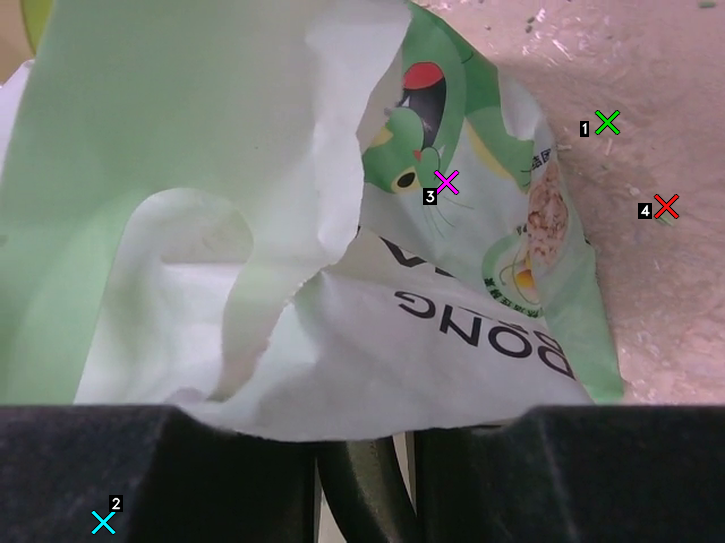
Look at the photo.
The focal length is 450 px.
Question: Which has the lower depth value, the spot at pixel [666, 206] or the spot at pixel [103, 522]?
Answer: The spot at pixel [103, 522]

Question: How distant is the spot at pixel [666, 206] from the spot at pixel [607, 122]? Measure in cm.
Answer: 4.3 centimeters

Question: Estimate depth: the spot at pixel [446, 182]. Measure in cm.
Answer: 16.5 centimeters

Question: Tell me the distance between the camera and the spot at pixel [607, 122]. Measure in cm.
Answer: 19.0 centimeters

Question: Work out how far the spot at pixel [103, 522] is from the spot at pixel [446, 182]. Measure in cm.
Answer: 15.3 centimeters

